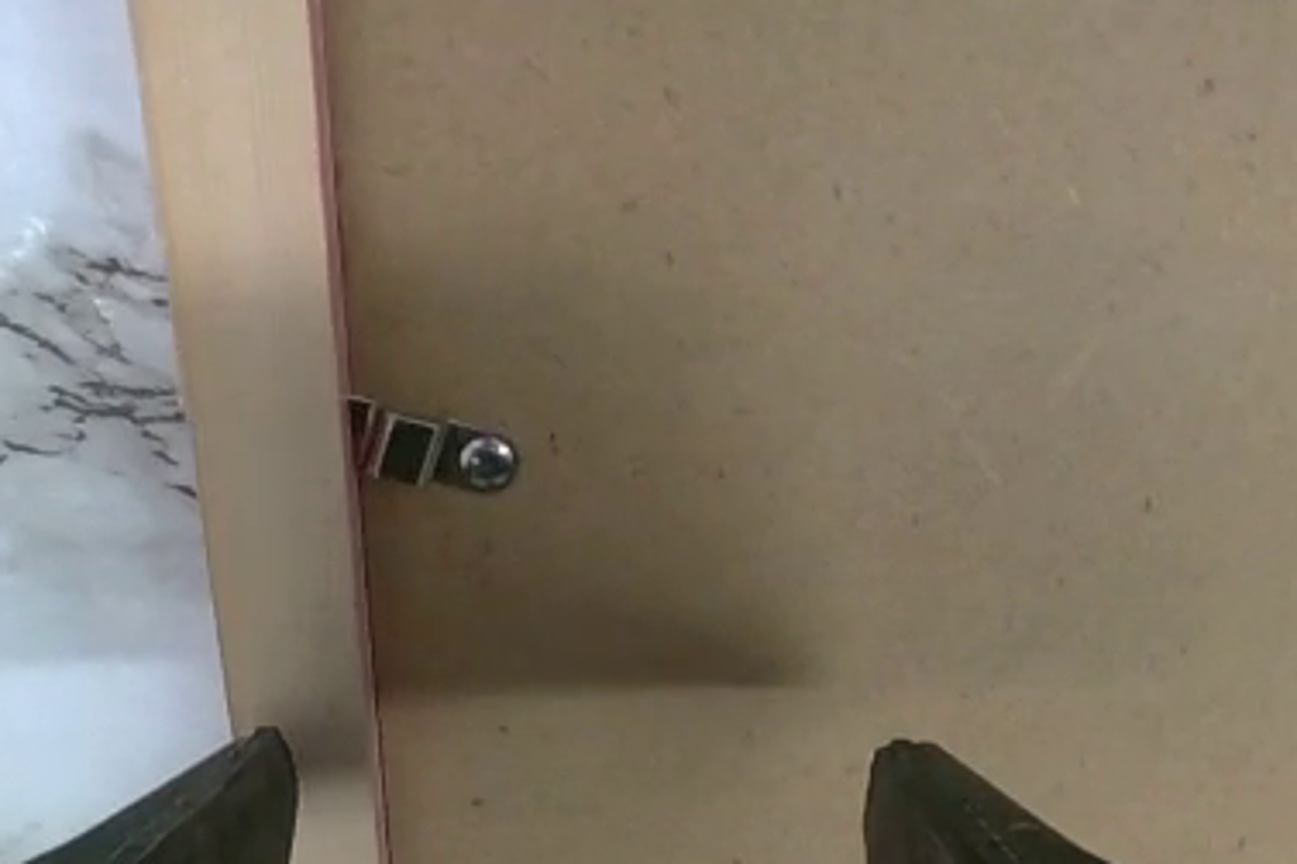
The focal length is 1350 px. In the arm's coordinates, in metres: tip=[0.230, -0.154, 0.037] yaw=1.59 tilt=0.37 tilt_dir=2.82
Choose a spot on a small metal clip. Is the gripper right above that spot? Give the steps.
Small metal clip: pixel (404, 449)
Spot straight below the gripper: (572, 675)
Offset right in the image ~ -0.017 m
Offset up in the image ~ 0.031 m
Image right, in the arm's axes = (cos(yaw), sin(yaw)) = (cos(1.59), sin(1.59)) = (-0.019, 1.000)
Image up, in the arm's axes = (-sin(yaw), cos(yaw)) = (-1.000, -0.019)
Move = offset right * image right + offset up * image up = -0.017 * (-0.019, 1.000) + 0.031 * (-1.000, -0.019) = (-0.031, -0.018) m
Goal = tip + move = (0.230, -0.154) + (-0.031, -0.018) = (0.199, -0.172) m
Distance to move = sqrt((-0.031)**2 + (-0.018)**2) = 0.036 m
Lined up (within 0.02 m)? 0.036 >= 0.02, so no
